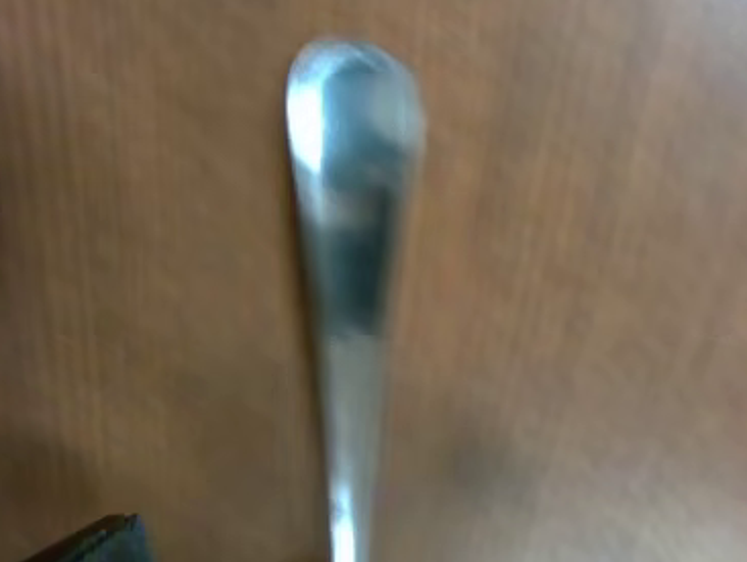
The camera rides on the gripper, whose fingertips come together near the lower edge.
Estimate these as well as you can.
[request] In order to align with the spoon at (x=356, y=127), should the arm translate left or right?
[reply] It's left for the spoon at (x=356, y=127).
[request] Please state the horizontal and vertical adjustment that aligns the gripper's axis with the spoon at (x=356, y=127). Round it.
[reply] Move the gripper 2 centimetres left and 5 centimetres up.
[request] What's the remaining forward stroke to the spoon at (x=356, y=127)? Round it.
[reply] Estimated 4 centimetres.
